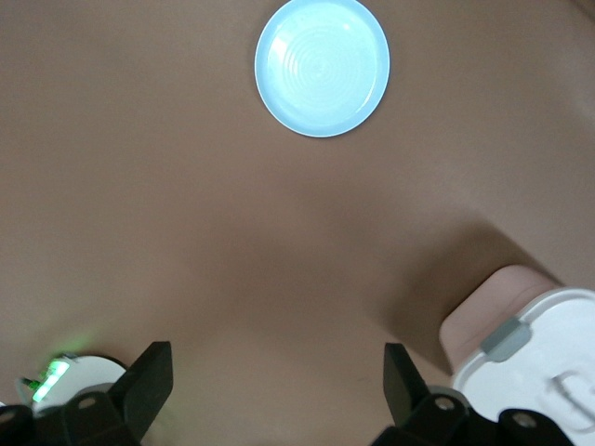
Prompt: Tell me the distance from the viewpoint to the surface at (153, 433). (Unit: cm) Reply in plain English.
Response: Its depth is about 73.7 cm.

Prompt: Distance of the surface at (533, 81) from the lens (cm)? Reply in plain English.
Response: Its depth is about 51.2 cm.

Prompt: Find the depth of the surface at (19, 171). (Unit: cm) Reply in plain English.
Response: 56.4 cm or so.

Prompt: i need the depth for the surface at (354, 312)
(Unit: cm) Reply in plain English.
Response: Around 63.8 cm.

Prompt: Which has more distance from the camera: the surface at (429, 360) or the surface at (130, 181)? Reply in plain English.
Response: The surface at (429, 360) is deeper.

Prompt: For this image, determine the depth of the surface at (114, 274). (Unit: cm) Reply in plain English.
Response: Roughly 62.1 cm.

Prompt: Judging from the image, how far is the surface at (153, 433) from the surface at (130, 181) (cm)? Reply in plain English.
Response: I get 52.7 cm.

